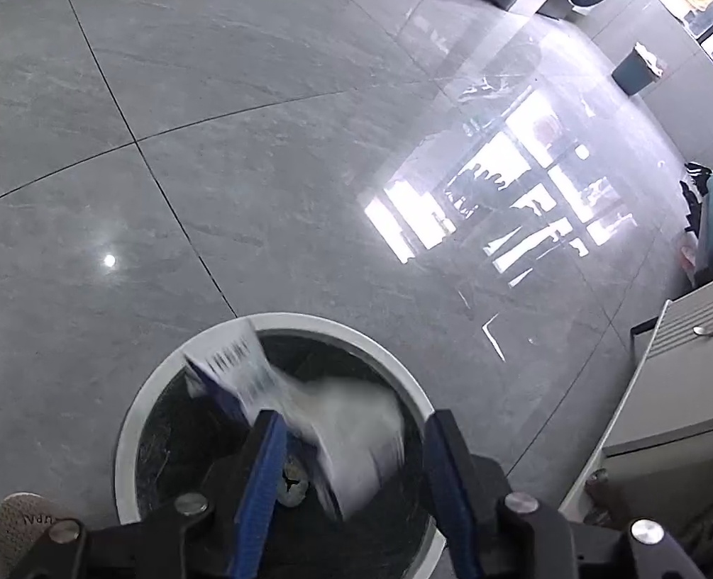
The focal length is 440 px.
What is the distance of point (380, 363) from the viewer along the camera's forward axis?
35.0 cm

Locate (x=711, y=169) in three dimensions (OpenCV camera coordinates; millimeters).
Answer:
(2667, -942, 2370)

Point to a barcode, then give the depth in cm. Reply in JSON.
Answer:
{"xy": [235, 368], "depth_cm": 28.6}

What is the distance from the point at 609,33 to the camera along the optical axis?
2.482m

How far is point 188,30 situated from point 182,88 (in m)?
0.216

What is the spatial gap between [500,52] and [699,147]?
7.152 ft

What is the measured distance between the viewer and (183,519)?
7.2 cm

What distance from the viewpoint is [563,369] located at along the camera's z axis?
86.0 cm

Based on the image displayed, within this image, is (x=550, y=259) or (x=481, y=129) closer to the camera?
(x=550, y=259)

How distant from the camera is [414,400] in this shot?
34.8cm

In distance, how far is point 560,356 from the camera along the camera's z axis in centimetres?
87.3

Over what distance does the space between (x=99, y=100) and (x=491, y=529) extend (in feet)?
2.732

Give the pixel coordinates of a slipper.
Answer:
(21, 521)

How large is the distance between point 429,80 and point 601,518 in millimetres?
1113

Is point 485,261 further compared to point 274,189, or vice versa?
point 485,261

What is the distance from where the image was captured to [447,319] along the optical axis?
2.497ft

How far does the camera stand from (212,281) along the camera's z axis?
1.954ft

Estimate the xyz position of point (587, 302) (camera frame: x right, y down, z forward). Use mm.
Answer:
(590, 28, 1005)

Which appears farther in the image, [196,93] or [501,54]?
[501,54]
